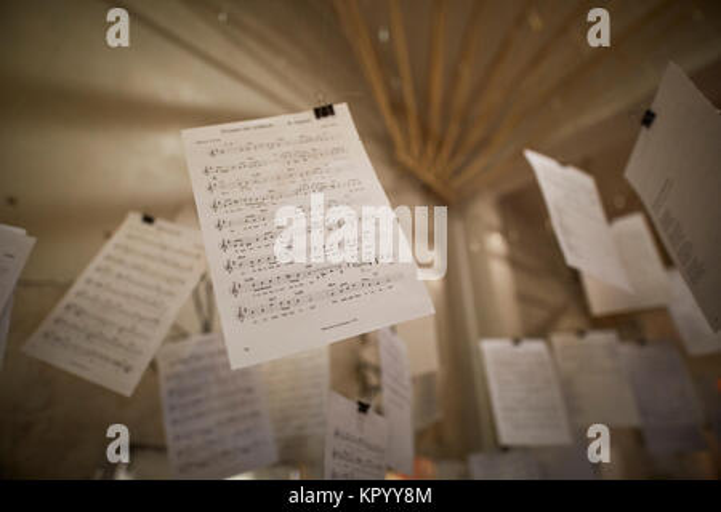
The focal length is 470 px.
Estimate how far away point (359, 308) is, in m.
0.511
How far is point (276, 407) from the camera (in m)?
0.842
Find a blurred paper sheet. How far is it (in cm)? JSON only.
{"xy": [122, 304], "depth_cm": 72.6}
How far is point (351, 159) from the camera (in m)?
0.599
